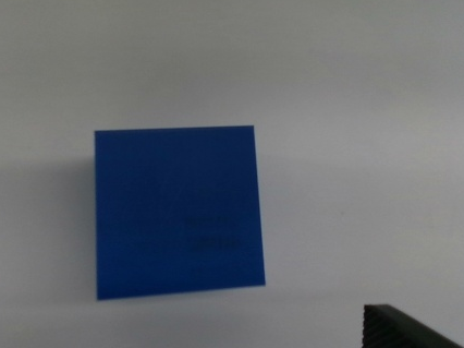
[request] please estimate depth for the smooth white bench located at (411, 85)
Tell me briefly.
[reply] Somewhere near 198 mm.
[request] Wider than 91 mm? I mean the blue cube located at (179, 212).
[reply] no
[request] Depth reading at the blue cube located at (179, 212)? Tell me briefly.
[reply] Somewhere near 147 mm.
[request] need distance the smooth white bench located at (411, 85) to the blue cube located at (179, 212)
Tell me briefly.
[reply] Straight line: 111 mm.
